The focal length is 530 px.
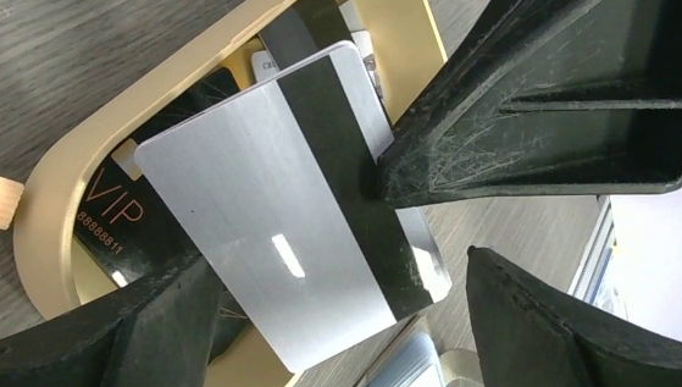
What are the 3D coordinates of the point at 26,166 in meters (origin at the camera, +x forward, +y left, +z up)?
(0.153, 0.091, 0.008)

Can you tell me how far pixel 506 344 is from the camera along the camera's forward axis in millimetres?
109

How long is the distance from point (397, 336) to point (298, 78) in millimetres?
217

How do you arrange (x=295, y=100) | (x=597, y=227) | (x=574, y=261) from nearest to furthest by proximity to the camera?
(x=295, y=100)
(x=574, y=261)
(x=597, y=227)

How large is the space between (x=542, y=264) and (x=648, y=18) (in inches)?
15.09

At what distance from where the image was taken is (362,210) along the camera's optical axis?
13.2 centimetres

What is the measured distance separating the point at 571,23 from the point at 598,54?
12 millimetres

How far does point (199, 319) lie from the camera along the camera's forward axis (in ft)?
0.418

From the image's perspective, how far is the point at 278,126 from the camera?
122 millimetres

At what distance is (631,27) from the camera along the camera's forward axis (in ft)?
0.407

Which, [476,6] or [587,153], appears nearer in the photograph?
[587,153]

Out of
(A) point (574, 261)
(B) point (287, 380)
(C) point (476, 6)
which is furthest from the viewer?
(A) point (574, 261)

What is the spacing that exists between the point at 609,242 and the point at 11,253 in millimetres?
659

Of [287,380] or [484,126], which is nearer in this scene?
[484,126]

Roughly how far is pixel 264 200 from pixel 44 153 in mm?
76

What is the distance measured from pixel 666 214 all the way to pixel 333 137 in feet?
2.072

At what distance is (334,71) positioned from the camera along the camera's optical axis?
119mm

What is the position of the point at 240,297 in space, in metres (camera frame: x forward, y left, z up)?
(0.138, 0.026, -0.027)

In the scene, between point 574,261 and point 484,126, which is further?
point 574,261

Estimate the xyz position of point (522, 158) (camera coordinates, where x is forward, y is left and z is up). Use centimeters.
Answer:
(13.5, -4.7, 0.9)

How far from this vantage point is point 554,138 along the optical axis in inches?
5.28

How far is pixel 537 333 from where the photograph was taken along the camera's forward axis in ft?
0.299

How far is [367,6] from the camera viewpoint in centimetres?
24.3
